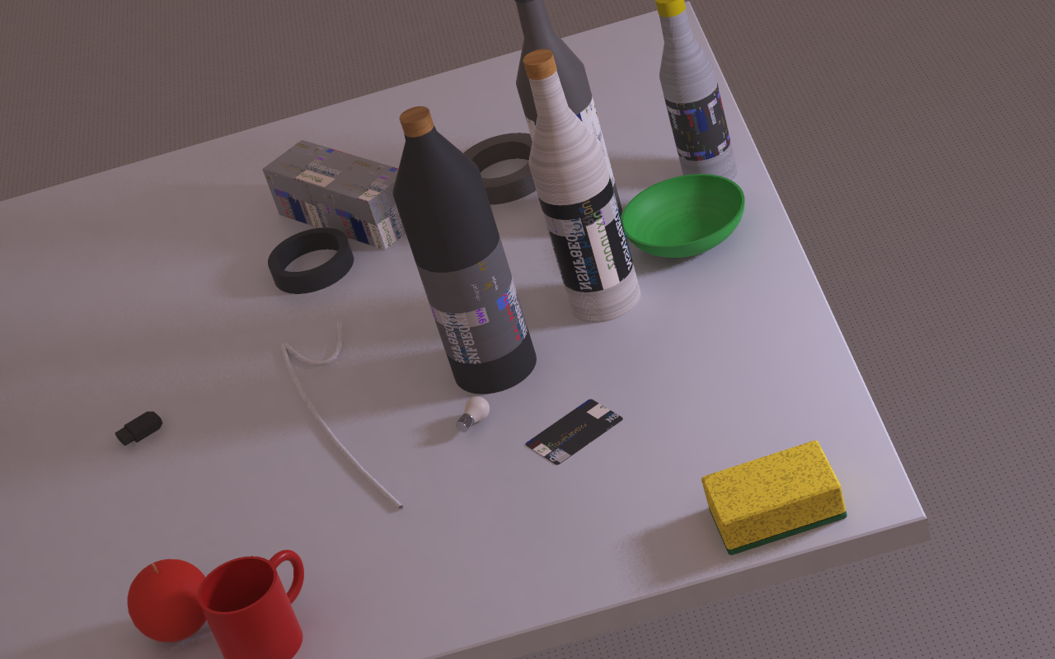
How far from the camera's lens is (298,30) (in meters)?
5.071

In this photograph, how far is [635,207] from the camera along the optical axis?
2429mm

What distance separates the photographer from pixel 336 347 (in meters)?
2.398

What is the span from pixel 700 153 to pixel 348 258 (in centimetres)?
41.7

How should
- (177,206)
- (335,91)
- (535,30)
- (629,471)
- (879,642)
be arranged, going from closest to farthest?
1. (629,471)
2. (535,30)
3. (177,206)
4. (879,642)
5. (335,91)

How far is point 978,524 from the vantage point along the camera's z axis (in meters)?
3.229

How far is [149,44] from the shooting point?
17.078ft

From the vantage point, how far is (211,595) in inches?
79.69

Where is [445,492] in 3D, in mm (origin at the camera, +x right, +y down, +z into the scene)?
(-80, 158, 2159)

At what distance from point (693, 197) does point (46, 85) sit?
3.051 meters

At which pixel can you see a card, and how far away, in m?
(574, 432), 2.184 m

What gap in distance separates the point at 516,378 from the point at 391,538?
0.239 m

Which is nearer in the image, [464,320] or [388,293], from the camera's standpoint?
[464,320]

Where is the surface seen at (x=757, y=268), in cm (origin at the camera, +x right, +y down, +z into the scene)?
(24.1, -6.4, 233.1)

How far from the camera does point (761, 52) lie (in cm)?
447.7

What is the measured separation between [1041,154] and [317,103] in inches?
63.03

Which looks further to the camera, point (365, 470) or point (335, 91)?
point (335, 91)

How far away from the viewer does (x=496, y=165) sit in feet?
8.630
